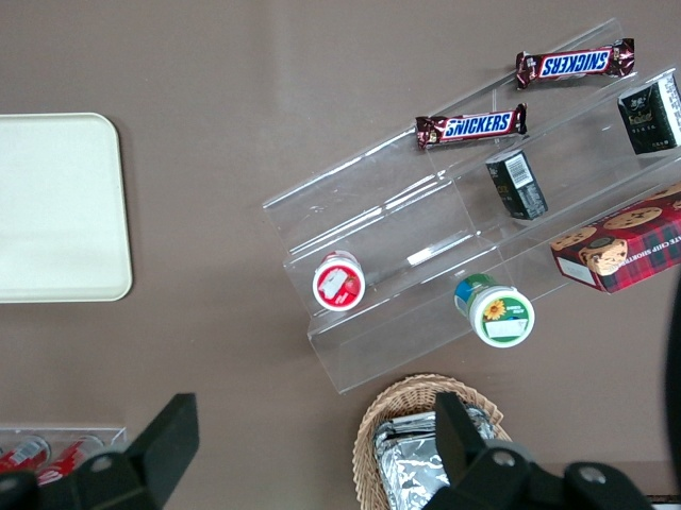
| distance camera to pixel (463, 329) | 50.3 centimetres |
| dist pixel (153, 173) to pixel (149, 342) | 23.7 centimetres |
| deeper of pixel (479, 287) and pixel (149, 342) | pixel (149, 342) |
| distance pixel (311, 442) to pixel (479, 287) | 39.4 centimetres |
